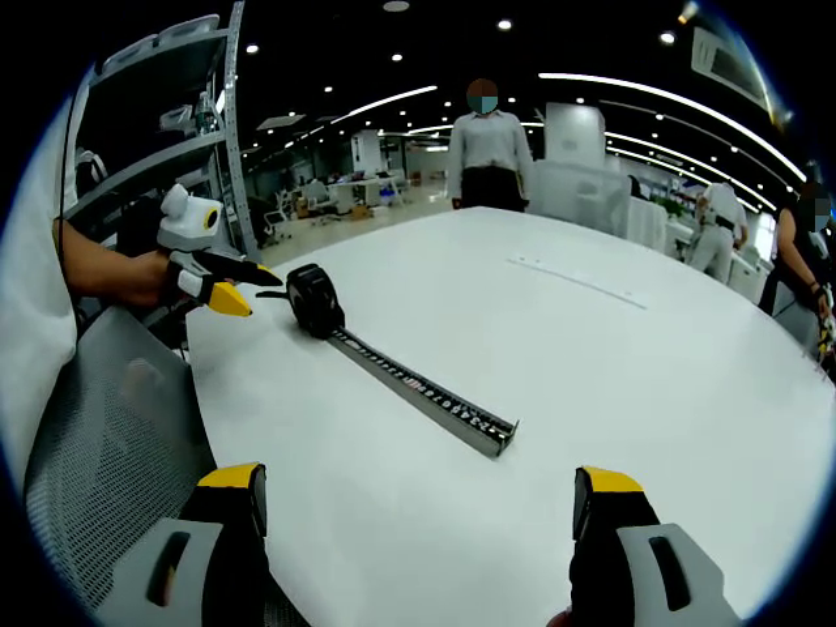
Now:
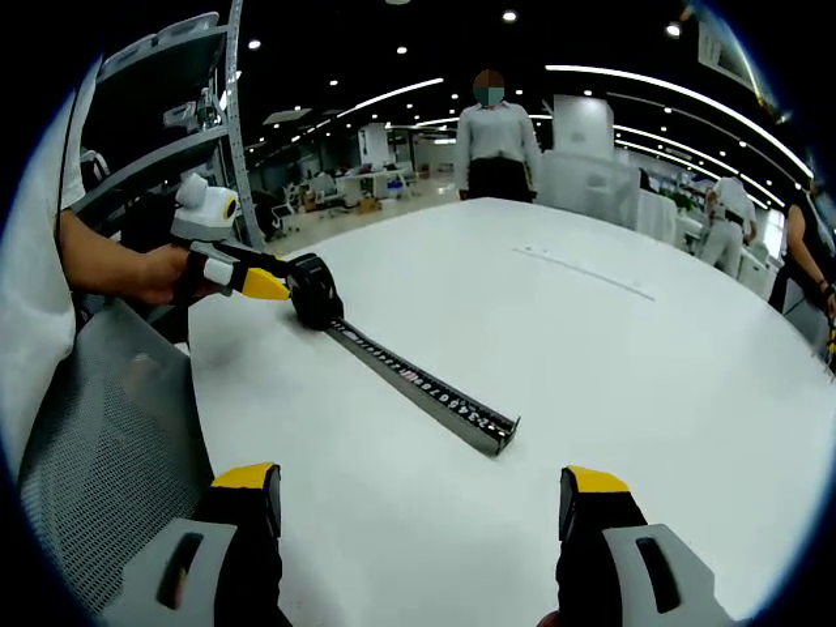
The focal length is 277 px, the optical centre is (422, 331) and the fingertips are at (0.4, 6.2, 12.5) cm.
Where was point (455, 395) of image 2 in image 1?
[456, 401]
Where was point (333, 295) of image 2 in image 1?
[335, 305]
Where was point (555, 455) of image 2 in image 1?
[556, 457]
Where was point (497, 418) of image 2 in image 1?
[497, 422]
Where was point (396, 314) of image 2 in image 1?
[396, 323]
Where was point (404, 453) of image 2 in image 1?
[409, 456]
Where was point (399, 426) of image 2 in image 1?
[400, 430]
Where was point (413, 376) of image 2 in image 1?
[416, 384]
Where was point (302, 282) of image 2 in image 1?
[304, 292]
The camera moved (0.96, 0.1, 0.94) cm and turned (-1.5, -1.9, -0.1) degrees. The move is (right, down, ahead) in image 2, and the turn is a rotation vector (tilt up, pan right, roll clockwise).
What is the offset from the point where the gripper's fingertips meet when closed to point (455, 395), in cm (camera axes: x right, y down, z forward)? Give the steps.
Match in image 1: (456, 401)
Lens distortion: small
With the camera's turn undone = (456, 401) rotated by (1.5, 1.9, 0.1) degrees = (465, 394)
Parallax in x = 465 − 455 = 10 px
Pixels from centre = 465 − 422 = 43 px
Depth = (focal length × move right − pixels from centre × move ahead) ÷ parallax = (277 × 0.96 − 43 × 0.94) ÷ 10 = (265.92 − 40.42) ÷ 10 = 225.5 ÷ 10 = 22.6 cm
Right of the camera = (x − centre x) × depth ÷ focal length = (455 − 422) × 22.6 ÷ 277 = 2.7 cm
Down from the camera = (y − centre y) × depth ÷ focal length = (395 − 331) × 22.6 ÷ 277 = 5.2 cm
From the fingertips = (right, down, depth) − fingertips = (2.7, 5.2, 22.6) − (0.4, 6.2, 12.5) = (2.3, -1.0, 10.1) cm
Between the fingers? no
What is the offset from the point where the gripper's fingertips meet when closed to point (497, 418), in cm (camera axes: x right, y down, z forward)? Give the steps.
Match in image 1: (497, 422)
Lens distortion: small
With the camera's turn undone = (497, 422) rotated by (1.5, 1.9, 0.1) degrees = (506, 415)
Parallax in x = 506 − 497 = 9 px, too small to triangulate
Depth ≈ 19.2 cm
Right of the camera ≈ 5.5 cm
Down from the camera ≈ 6.5 cm
From the fingertips = (right, down, depth) − fingertips = (5.5, 6.5, 19.2) − (0.4, 6.2, 12.5) = (5.1, 0.3, 6.7) cm
Between the fingers? no
